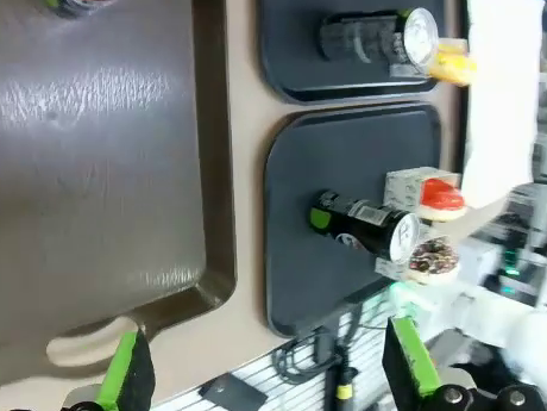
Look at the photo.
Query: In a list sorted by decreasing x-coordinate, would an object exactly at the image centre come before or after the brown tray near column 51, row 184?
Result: Before
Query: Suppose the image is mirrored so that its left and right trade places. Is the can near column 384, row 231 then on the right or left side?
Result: Left
